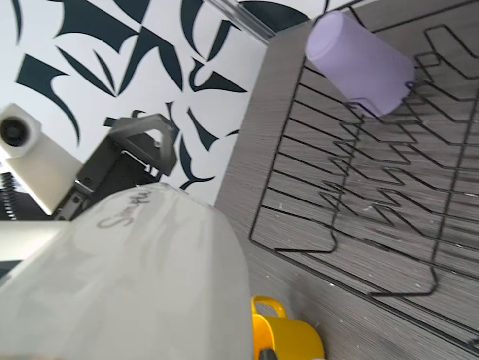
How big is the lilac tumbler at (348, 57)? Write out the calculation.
Actual size ≈ 13.9 cm
Endpoints: (311, 31), (404, 97)
Apparent size = √((404 − 311)² + (97 − 31)²) = 114 px
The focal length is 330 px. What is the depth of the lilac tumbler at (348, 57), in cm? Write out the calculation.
Depth = focal length × actual size ÷ apparent size = 330 × 13.9 ÷ 114 = 40.2 cm
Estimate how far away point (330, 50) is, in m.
0.378
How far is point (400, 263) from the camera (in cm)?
39.0
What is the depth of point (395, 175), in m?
0.427
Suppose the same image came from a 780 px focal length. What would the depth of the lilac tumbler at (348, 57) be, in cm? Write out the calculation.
Depth = focal length × actual size ÷ apparent size = 780 × 13.9 ÷ 114 = 95.1 cm
